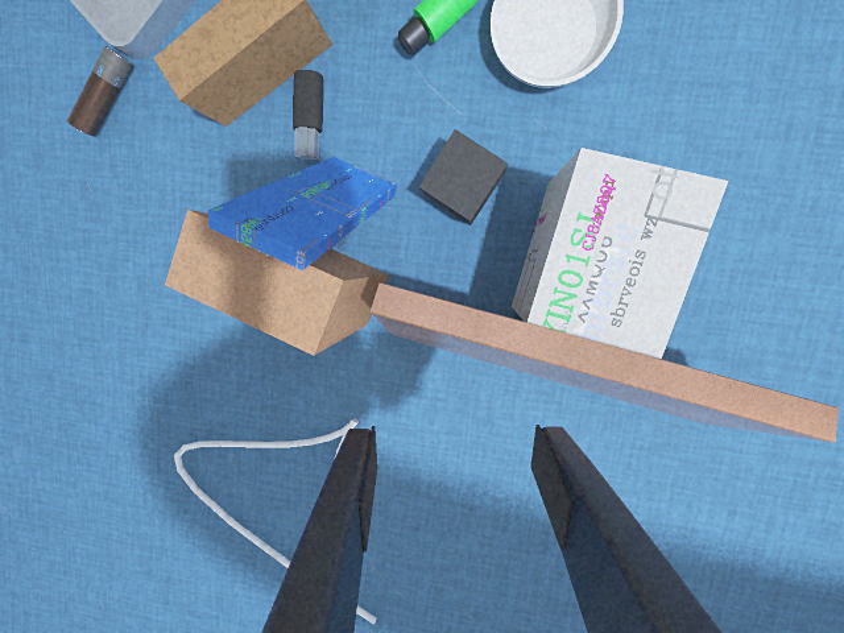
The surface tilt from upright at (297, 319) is 90 degrees.
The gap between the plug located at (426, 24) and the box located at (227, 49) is 4 centimetres.
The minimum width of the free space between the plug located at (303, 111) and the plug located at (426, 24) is 5 centimetres.
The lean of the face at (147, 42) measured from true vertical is 0 degrees.
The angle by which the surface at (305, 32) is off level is 90 degrees.
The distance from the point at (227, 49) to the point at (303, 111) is 4 centimetres.
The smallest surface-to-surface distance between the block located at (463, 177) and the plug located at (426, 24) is 5 centimetres.
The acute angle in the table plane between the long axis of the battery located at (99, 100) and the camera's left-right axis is 51 degrees.
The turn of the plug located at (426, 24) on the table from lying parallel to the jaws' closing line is 38 degrees.
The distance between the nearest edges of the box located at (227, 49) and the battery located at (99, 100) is 4 centimetres.
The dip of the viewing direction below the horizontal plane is 79 degrees.
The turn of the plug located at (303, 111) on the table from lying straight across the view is 86 degrees.
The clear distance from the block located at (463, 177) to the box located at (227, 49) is 9 centimetres.
